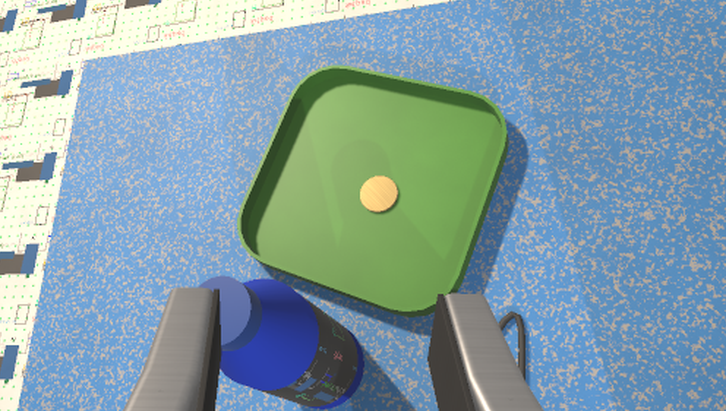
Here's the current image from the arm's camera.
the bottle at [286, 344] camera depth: 33 centimetres.
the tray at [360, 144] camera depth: 48 centimetres.
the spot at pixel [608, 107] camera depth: 45 centimetres.
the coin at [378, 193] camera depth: 47 centimetres.
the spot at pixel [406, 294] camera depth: 44 centimetres.
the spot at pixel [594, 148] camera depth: 45 centimetres.
